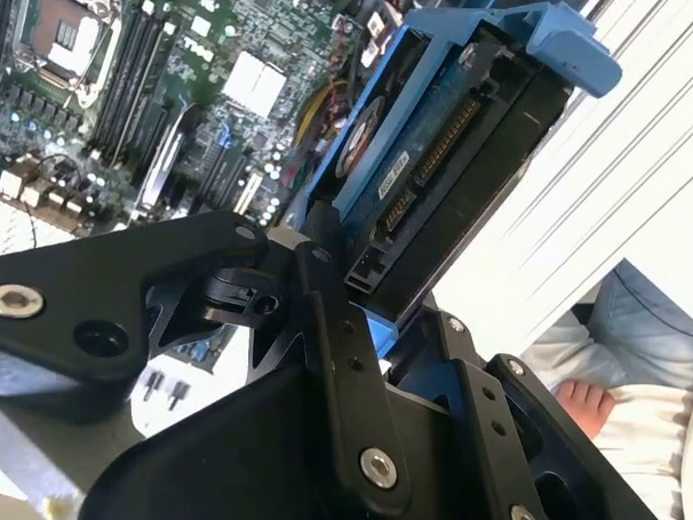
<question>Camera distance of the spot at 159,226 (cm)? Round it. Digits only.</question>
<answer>9</answer>
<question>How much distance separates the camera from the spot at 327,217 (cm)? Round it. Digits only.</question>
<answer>14</answer>
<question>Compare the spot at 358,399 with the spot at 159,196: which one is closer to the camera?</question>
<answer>spot at 358,399</answer>
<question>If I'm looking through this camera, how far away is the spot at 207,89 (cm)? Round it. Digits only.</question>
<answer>41</answer>
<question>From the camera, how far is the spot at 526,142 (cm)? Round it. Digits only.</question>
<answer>10</answer>
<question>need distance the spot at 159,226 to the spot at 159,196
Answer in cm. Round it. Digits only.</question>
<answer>40</answer>
